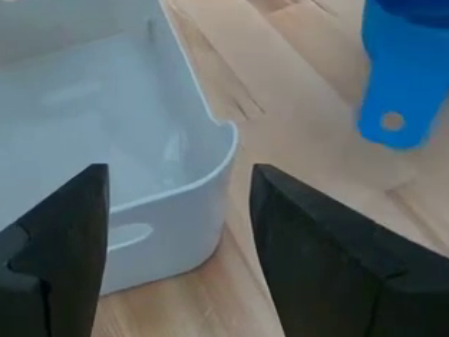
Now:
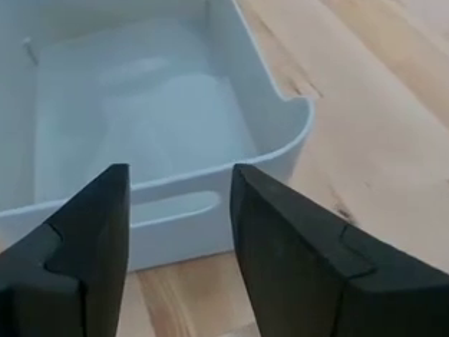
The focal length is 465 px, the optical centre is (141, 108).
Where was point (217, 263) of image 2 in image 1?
[161, 289]
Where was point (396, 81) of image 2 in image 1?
[335, 94]
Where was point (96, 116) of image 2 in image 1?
[41, 143]
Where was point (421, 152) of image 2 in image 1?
[359, 165]
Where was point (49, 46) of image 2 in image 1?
out of view
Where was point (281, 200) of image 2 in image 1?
on the gripper
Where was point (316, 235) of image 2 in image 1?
on the gripper
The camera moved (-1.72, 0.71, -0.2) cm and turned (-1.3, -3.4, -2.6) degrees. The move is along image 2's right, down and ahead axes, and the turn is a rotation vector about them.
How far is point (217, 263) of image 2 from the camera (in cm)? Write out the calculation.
Match in image 1: (161, 289)
Lens distortion: small
Without the rotation = (161, 289) rotated by (1.3, 3.4, 2.6) degrees = (180, 279)
Parallax in x = 180 - 217 = -37 px
Pixels from centre = 180 - 141 = 39 px
Depth = (focal length · move right - pixels from centre · move ahead) / parallax = (465 · (-1.72) - 39 · (-0.2)) / (-37) = (-799.8 - (-7.8)) / (-37) = -792 / (-37) = 21.4 cm
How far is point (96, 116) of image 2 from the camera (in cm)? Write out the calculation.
Match in image 1: (41, 143)
Lens distortion: small
Without the rotation = (41, 143) rotated by (1.3, 3.4, 2.6) degrees = (68, 128)
Parallax in x = 68 - 96 = -28 px
Pixels from centre = 68 - 141 = -73 px
Depth = (focal length · move right - pixels from centre · move ahead) / parallax = (465 · (-1.72) - (-73) · (-0.2)) / (-28) = (-799.8 - 14.6) / (-28) = -814.4 / (-28) = 29.1 cm
